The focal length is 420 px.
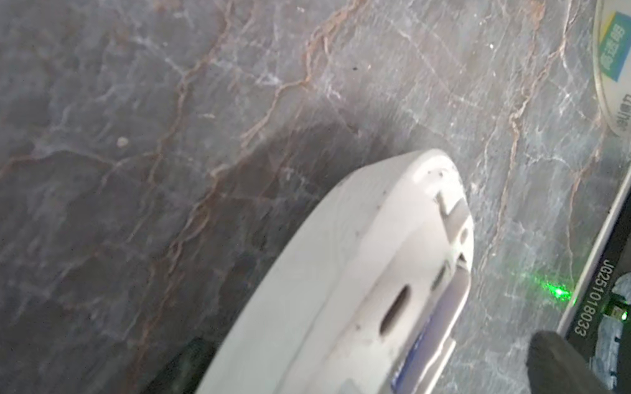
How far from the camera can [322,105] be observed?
11.5 centimetres

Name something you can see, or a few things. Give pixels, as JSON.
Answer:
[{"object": "mouse", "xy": [317, 281]}]

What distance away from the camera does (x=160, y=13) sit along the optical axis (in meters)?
0.090

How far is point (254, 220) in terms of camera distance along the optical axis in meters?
0.112

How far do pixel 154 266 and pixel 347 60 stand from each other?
6.9 centimetres

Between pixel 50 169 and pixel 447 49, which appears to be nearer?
pixel 50 169

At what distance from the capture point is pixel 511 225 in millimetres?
175

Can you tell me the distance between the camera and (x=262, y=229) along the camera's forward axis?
0.374 ft

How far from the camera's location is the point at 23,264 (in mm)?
90

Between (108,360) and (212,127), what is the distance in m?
0.051

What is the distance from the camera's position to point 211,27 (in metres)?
0.096

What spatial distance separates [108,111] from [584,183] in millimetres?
217

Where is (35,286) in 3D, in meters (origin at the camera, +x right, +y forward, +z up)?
(-0.053, 0.092, -0.015)

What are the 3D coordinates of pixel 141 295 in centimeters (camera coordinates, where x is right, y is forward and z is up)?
(-3.7, 10.2, -1.9)

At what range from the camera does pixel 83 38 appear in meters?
0.085

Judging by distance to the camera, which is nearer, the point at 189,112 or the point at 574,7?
the point at 189,112

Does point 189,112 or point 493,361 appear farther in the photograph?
point 493,361
